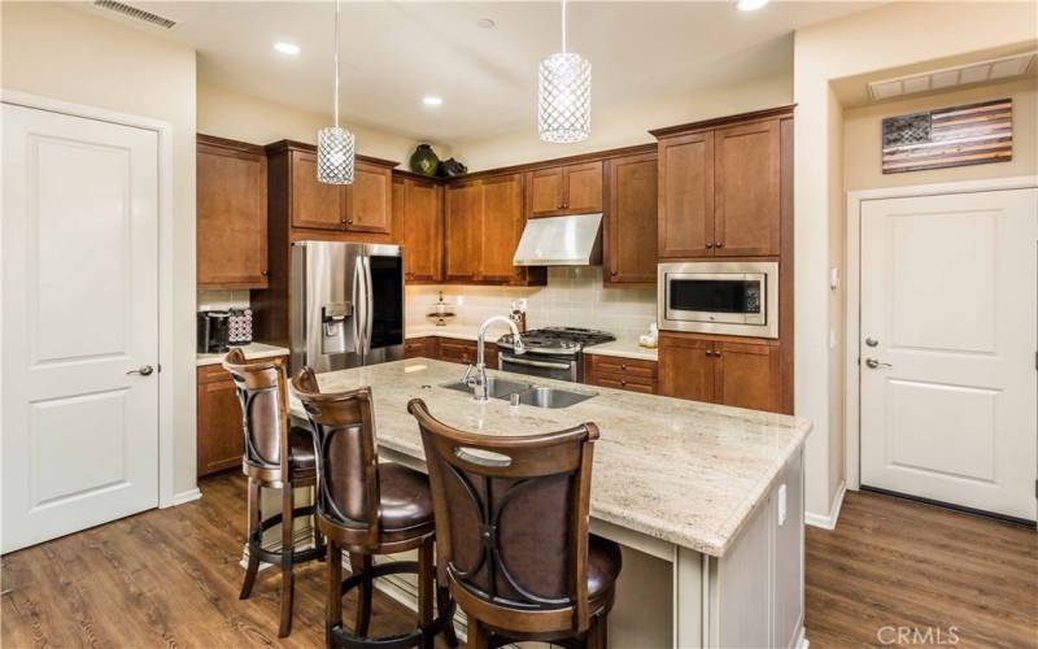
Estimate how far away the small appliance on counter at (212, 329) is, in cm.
404.3
